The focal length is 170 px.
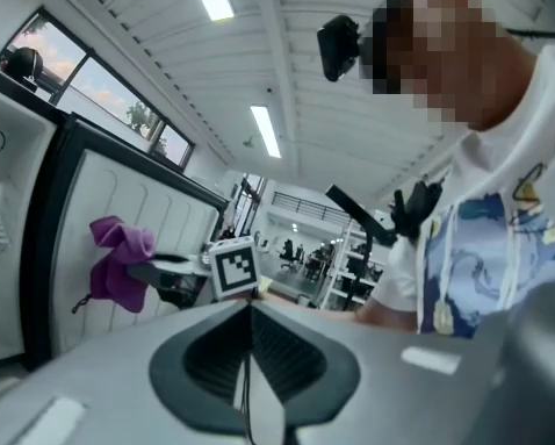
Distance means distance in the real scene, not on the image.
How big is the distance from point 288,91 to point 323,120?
724 millimetres

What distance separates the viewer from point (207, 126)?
2.936 metres

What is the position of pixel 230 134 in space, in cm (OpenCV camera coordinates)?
(-86.8, -172.1, 306.0)

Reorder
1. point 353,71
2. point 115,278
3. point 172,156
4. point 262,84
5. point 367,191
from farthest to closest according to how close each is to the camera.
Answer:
point 367,191 > point 172,156 > point 262,84 > point 353,71 > point 115,278

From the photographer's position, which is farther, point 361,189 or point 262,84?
point 361,189

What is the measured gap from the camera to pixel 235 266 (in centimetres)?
22.0

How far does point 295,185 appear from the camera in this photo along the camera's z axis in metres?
4.018

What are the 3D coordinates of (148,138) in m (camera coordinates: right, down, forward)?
(-2.090, -1.398, 2.205)

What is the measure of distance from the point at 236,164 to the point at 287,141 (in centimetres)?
179.6

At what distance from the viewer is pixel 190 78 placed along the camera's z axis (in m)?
1.745

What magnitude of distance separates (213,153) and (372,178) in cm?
331.5

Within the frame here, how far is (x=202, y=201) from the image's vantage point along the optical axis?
37.0 centimetres

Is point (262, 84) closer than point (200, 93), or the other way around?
point (262, 84)

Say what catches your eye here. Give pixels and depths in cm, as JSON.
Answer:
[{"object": "cloth", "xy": [120, 264], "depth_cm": 16.7}]

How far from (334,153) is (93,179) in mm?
3022

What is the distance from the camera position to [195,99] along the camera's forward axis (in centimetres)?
218.8

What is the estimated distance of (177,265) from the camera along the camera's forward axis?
213 mm

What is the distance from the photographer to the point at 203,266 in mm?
220
